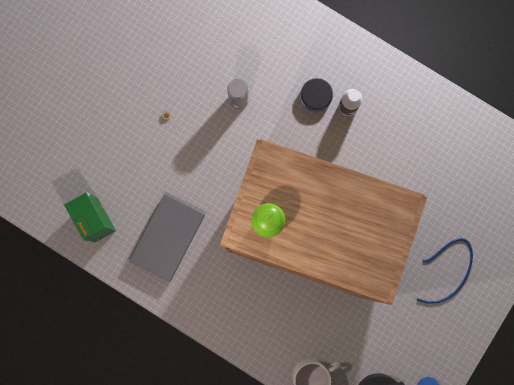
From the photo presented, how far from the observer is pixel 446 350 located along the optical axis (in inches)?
83.69

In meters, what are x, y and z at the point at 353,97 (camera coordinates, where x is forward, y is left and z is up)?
(2.056, -0.242, 0.238)

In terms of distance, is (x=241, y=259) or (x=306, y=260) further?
(x=241, y=259)

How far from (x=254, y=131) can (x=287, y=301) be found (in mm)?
460

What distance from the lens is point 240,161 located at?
217.7 cm

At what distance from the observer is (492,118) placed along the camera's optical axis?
2.19m

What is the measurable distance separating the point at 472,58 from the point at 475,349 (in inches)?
54.72

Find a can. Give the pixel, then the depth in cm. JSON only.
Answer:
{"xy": [238, 94], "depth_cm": 205.9}

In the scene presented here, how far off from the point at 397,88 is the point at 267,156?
611mm

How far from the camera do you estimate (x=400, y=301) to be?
84.20 inches

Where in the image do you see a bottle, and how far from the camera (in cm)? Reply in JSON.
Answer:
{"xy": [350, 102], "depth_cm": 207.4}

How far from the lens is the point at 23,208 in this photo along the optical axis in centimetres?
216.3

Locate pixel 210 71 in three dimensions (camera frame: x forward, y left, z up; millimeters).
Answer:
(2202, 124, 324)

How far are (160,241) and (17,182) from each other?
1.362 ft

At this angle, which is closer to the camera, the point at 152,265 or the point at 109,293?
the point at 152,265

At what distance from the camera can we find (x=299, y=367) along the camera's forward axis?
202.3 centimetres

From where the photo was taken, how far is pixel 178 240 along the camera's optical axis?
212.8 centimetres

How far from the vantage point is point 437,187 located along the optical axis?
217.0cm

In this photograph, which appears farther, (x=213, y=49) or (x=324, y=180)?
(x=213, y=49)
